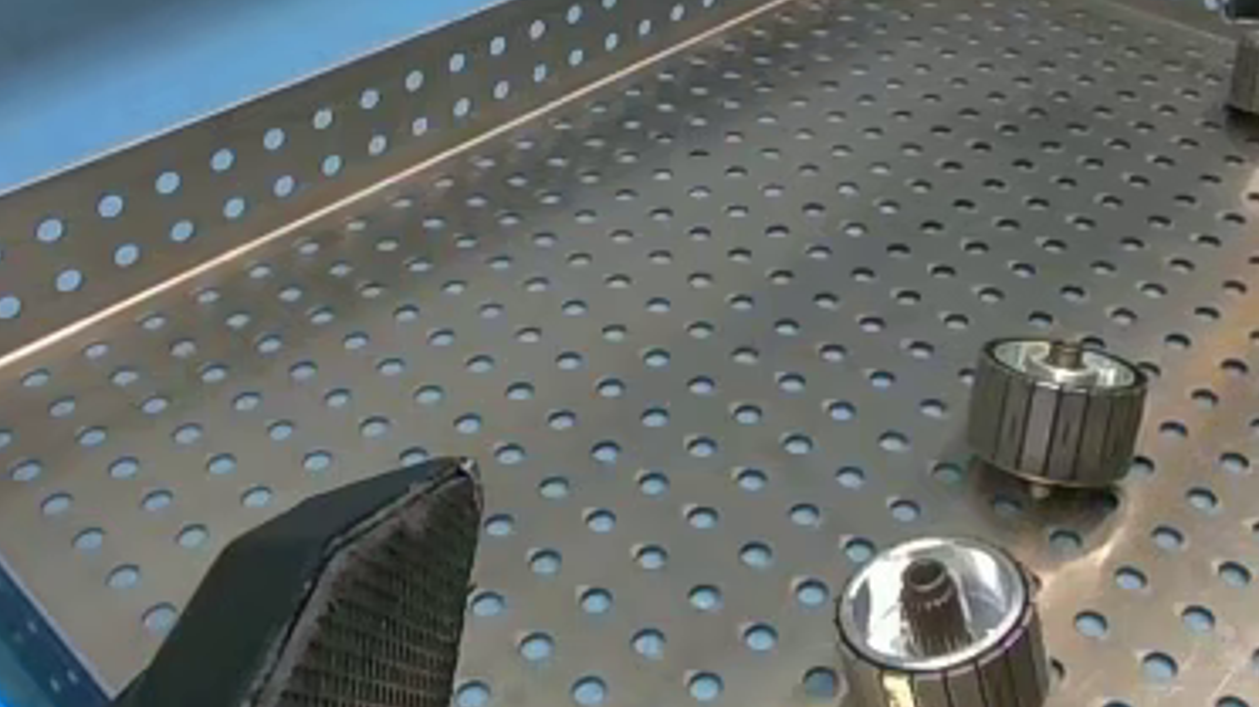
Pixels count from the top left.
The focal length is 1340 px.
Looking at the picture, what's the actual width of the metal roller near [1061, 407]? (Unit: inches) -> 1.3 inches
